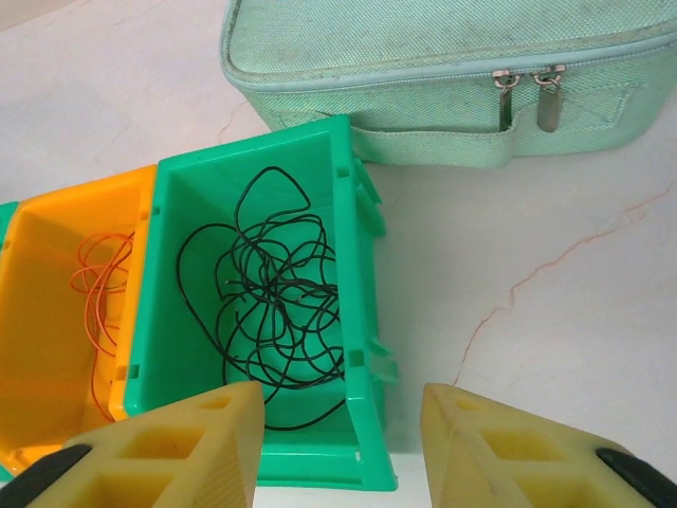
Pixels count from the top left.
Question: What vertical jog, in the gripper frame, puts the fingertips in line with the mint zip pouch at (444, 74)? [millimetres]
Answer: You'd move 60 millimetres up.

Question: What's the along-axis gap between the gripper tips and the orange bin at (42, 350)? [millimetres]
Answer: Approx. 157 millimetres.

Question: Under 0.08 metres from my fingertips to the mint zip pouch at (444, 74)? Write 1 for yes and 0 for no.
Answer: 0

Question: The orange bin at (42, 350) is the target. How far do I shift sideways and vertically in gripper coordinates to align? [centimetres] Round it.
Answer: You'd move 21 centimetres left and 12 centimetres down.

